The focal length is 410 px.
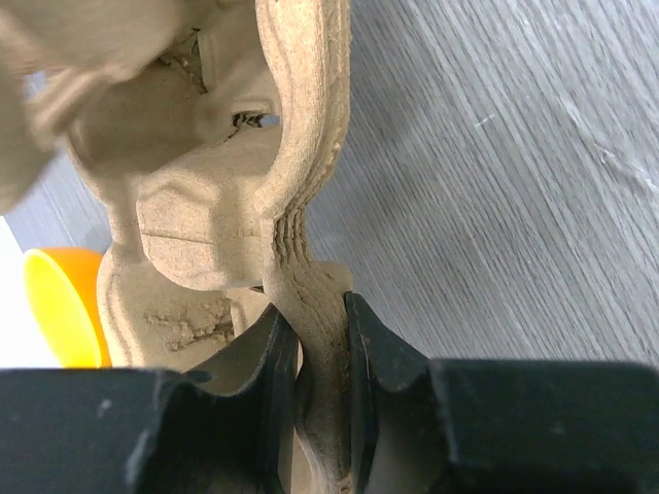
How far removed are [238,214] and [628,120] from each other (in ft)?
0.39

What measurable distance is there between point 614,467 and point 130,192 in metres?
0.15

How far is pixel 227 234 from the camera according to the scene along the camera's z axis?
105 millimetres

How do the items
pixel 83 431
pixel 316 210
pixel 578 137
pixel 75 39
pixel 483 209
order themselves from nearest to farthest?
1. pixel 83 431
2. pixel 75 39
3. pixel 578 137
4. pixel 483 209
5. pixel 316 210

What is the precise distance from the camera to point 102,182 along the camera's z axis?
0.14 metres

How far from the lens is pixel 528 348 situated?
0.16 m

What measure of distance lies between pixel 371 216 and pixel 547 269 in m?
0.07

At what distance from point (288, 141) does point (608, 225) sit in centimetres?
11.1

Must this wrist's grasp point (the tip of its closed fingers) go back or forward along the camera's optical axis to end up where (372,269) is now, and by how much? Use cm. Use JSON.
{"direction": "forward", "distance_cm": 4.3}

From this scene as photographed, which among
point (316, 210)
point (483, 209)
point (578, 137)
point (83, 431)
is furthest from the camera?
point (316, 210)

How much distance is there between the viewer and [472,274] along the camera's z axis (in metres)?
0.17

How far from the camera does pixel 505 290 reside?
0.522ft

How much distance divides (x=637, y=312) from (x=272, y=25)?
14.5cm

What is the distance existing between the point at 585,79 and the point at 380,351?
10.8 centimetres

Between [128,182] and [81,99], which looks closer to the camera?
[81,99]

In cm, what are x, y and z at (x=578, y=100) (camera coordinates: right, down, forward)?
(7.9, -4.7, 12.7)

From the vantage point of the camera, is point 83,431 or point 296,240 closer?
point 83,431

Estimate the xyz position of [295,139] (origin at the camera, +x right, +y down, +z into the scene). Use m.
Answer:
(-0.008, -0.024, 0.090)

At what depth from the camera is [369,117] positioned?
169 millimetres

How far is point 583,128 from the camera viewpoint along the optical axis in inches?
5.07

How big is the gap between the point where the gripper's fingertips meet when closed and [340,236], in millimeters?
54

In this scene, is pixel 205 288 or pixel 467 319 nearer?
pixel 205 288

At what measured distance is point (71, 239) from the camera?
37.7 cm

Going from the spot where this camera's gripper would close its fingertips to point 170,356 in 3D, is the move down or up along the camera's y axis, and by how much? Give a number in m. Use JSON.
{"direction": "down", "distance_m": 0.022}

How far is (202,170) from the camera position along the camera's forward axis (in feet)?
0.35

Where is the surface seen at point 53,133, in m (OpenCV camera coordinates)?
(-0.080, -0.033, 0.115)

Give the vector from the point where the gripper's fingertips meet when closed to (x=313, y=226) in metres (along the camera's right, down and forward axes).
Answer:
(-0.005, -0.029, 0.055)
